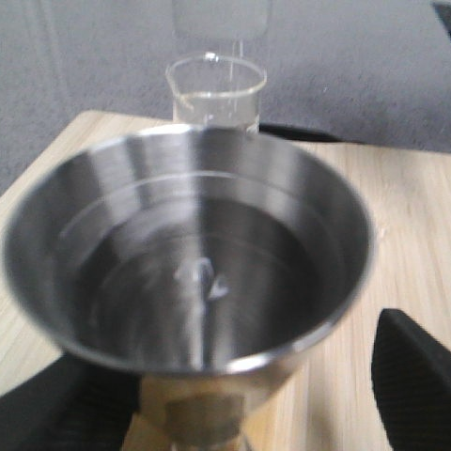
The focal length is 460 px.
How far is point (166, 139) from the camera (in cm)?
9.0
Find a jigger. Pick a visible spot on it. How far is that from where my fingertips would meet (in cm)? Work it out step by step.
Where the fingertips would meet: pixel (260, 338), depth ≈ 11.6 cm
Jigger: pixel (185, 257), depth ≈ 10.9 cm
Forward = object depth − fingertip depth = 10.9 − 11.6 = -0.7 cm
Right of the fingertips ≈ -1.8 cm
Down from the fingertips ≈ -2.1 cm
Straight-line distance = √(forward² + right² + down²) = √((-0.7)² + (-1.8)² + (-2.1)²) = 2.9 cm
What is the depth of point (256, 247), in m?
0.107
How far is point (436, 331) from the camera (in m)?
0.190
